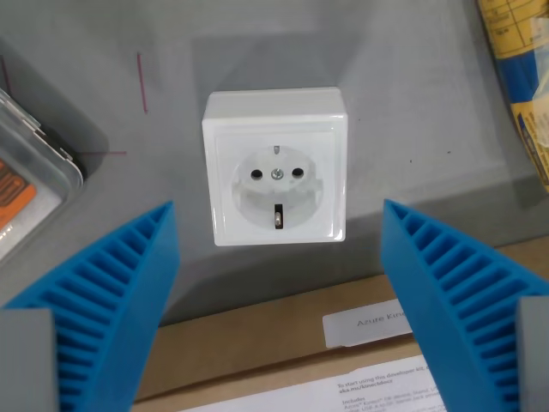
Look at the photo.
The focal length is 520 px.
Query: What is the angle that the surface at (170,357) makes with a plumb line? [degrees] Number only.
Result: 3
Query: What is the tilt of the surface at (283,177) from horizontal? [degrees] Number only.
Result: 3
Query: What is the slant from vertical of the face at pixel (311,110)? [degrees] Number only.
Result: 1
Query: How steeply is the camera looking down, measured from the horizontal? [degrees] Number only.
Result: 64
